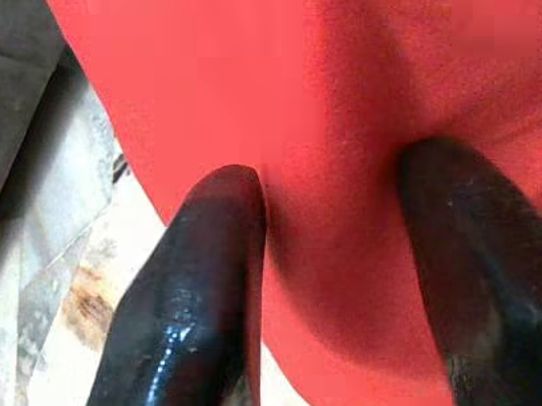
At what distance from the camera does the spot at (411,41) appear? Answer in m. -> approximately 0.08 m
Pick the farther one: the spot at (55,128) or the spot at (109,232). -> the spot at (55,128)
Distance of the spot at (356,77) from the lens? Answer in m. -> approximately 0.08 m
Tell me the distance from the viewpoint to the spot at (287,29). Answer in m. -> approximately 0.08 m
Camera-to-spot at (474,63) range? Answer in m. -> approximately 0.08 m
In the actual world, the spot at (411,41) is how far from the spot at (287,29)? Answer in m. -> approximately 0.02 m
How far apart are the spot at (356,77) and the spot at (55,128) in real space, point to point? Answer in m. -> approximately 1.03 m
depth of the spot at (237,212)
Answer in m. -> approximately 0.07 m
